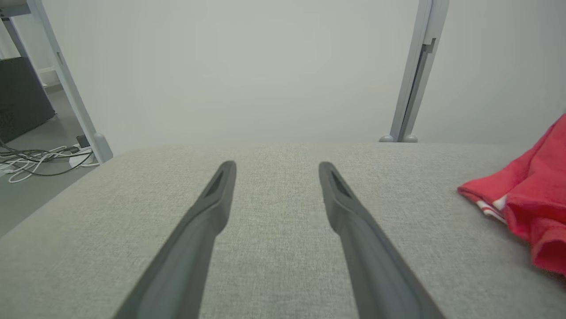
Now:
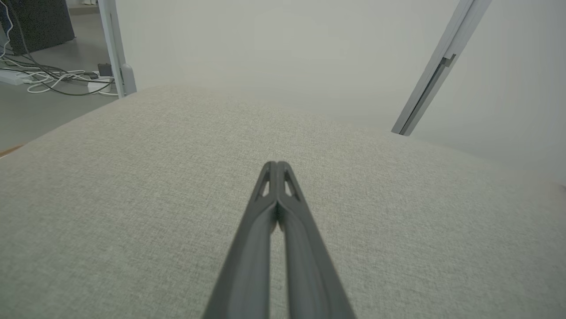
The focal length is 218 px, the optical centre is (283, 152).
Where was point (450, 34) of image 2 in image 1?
[423, 19]
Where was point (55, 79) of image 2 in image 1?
[36, 162]
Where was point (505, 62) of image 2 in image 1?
[491, 33]
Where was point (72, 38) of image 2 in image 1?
[53, 115]
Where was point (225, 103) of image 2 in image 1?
[190, 161]
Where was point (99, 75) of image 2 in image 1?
[80, 147]
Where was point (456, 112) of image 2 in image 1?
[453, 97]
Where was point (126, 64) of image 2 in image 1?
[97, 133]
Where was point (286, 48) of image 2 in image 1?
[254, 77]
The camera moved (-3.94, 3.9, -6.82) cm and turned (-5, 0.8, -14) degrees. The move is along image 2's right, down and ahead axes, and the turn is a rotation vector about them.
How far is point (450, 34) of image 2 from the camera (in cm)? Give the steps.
Match in image 1: (423, 19)
Lens distortion: small
Without the rotation = (423, 19) rotated by (5, -0.8, 14) degrees = (457, 33)
Disparity in x = 457 - 450 = 7 px, too small to triangulate
Estimated depth ≈ 55.3 cm
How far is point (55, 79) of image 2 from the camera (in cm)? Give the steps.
Match in image 1: (36, 162)
Lens distortion: too large to triangulate
Estimated depth ≈ 111.0 cm
